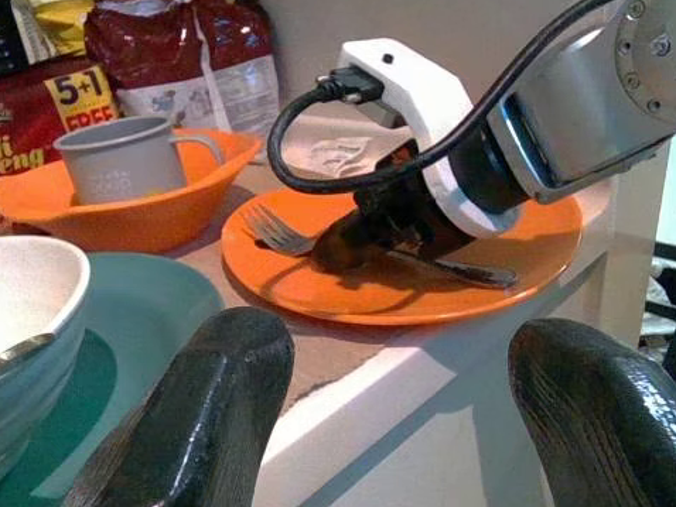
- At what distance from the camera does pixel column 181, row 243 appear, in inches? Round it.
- Around 16 inches.
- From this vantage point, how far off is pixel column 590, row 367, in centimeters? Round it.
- It's 7 centimeters away.
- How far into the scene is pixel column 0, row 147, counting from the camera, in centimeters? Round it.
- Around 46 centimeters.
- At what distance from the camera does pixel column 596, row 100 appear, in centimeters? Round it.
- Its depth is about 21 centimeters.
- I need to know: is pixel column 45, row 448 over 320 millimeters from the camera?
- no
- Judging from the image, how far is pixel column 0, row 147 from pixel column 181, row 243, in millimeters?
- Best guess: 180 millimeters.
